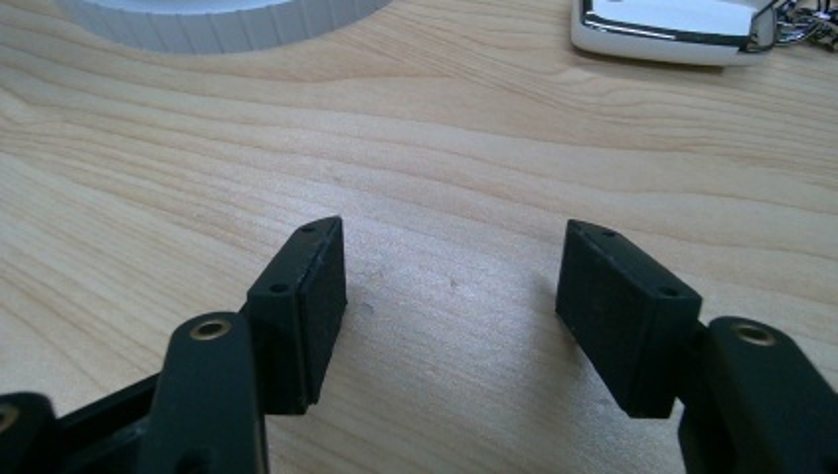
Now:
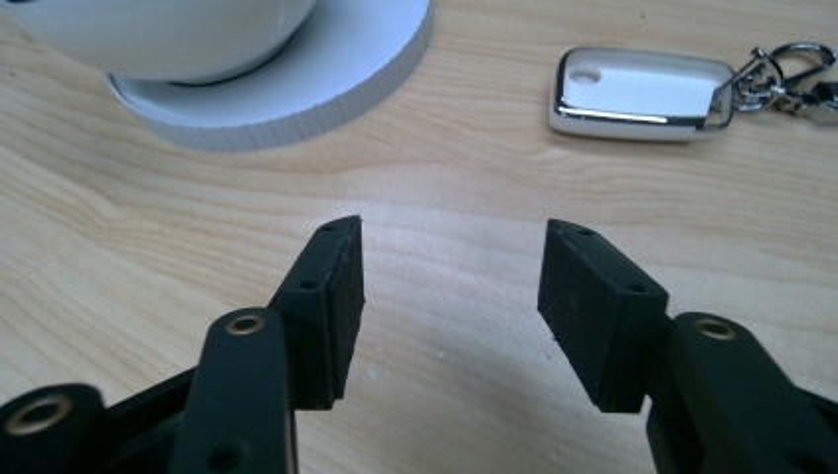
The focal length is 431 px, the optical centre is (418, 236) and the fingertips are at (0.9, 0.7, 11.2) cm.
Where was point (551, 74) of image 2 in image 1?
out of view
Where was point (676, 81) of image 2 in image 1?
[713, 2]
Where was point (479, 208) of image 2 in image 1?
[492, 126]
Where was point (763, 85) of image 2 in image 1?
[804, 13]
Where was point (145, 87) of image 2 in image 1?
out of view
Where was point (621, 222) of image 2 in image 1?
[656, 148]
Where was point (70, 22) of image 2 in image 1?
out of view
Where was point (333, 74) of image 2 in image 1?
out of view
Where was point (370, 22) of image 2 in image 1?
out of view
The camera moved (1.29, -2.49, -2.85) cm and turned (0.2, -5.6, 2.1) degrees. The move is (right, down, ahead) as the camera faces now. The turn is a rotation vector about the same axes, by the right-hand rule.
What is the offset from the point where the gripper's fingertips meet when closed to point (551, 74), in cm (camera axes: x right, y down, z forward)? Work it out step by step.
In image 1: out of view, so can't triangulate
Depth ≈ 19.5 cm
Right of the camera = (x - centre x) · depth / focal length = (551 - 418) · 19.5 / 431 = 6.0 cm
Down from the camera = (y - centre y) · depth / focal length = (74 - 236) · 19.5 / 431 = -7.3 cm
Offset = (right, down, depth) - fingertips = (6.0, -7.3, 19.5) - (0.9, 0.7, 11.2) = (5.1, -8.0, 8.3) cm
Between the fingers? no
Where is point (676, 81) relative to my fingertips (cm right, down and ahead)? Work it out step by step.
In image 1: (713, 2)
Lens distortion: small
Corrected for the turn = (713, 2) rotated by (-0.2, 5.6, -2.1) degrees = (769, -26)
Shift in y = -26 - 81 = -107 px
Pixels from centre = -26 - 236 = -262 px
Depth = (focal length · move down - pixels from centre · move ahead) / shift = (431 · (-2.49) - (-262) · (-2.85)) / (-107) = (-1073.19 - 746.7) / (-107) = -1819.89 / (-107) = 17.0 cm
Right of the camera ≈ 10.3 cm
Down from the camera ≈ -6.2 cm
Offset = (right, down, depth) - fingertips = (10.3, -6.2, 17.0) - (0.9, 0.7, 11.2) = (9.4, -6.9, 5.8) cm
Between the fingers? no
